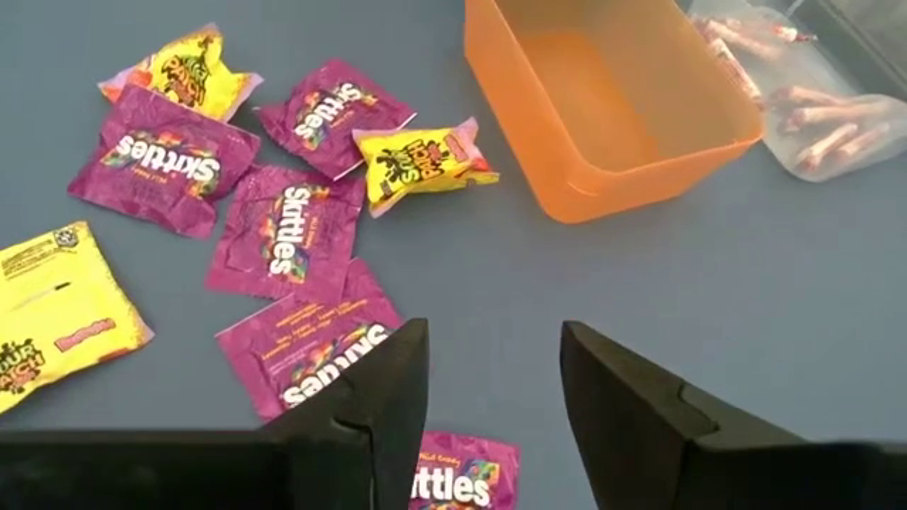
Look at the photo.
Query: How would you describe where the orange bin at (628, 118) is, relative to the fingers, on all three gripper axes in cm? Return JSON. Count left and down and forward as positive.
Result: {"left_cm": -11.5, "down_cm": -3.3, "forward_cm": 25.5}
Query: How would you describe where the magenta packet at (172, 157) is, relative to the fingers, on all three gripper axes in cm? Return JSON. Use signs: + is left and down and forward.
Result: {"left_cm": 16.9, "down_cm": -1.8, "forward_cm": 16.1}
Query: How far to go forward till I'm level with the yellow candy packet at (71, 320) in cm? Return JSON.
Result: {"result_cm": 9.2}
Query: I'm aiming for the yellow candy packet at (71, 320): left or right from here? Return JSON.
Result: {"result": "left"}
